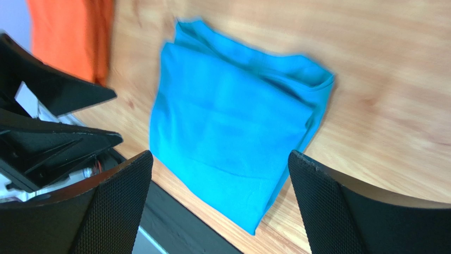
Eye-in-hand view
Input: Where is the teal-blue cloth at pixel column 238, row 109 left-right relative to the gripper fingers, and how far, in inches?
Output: right by 0.8 inches
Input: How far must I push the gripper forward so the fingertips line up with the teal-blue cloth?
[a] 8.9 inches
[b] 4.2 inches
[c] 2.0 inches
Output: b
